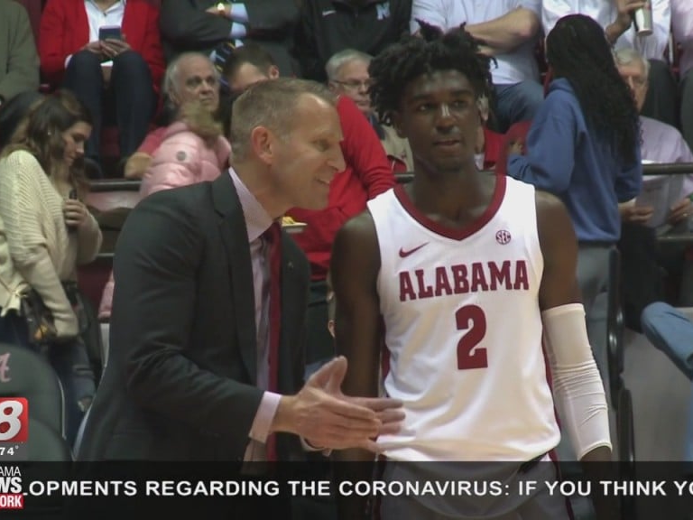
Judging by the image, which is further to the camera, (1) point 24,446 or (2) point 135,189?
(2) point 135,189

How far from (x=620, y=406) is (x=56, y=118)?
2.79 m

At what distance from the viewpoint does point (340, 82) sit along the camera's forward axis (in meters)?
13.1

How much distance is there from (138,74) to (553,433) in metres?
9.04

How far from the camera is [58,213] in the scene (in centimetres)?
1226

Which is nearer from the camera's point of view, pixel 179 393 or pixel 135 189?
pixel 179 393

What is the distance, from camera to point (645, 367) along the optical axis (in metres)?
13.3

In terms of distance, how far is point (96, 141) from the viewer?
15382mm

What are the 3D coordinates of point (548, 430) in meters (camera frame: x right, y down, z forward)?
(0.47, 0.40, 6.61)

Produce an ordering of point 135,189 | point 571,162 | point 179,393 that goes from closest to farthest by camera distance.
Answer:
point 179,393, point 571,162, point 135,189

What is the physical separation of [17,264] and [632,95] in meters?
2.74

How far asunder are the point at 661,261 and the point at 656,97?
1.48 m

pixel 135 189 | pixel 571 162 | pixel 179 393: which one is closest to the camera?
pixel 179 393

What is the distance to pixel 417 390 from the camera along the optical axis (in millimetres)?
6551

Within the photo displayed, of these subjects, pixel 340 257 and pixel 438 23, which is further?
pixel 438 23

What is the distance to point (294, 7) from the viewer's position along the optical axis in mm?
15758

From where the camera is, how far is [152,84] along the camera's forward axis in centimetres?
1573

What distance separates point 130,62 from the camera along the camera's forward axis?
1546 cm

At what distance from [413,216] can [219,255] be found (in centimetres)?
65

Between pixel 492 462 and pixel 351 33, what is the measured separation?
9.27 metres

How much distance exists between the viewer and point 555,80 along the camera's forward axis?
35.9 ft

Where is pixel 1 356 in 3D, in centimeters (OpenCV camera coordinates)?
(-142, 39, 1162)

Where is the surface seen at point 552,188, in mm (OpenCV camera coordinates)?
(763, -265, 10477)
